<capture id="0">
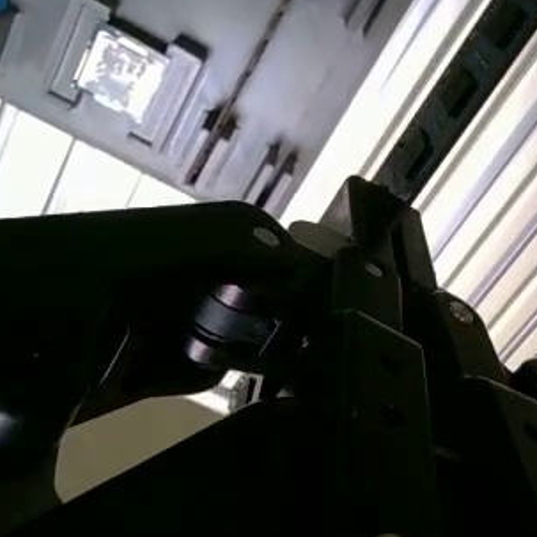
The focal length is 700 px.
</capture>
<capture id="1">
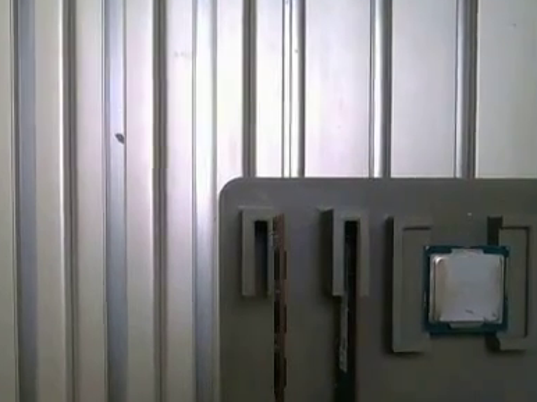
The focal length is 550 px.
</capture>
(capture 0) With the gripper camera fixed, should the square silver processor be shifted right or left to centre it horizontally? Right
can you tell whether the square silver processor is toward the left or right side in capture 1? Right
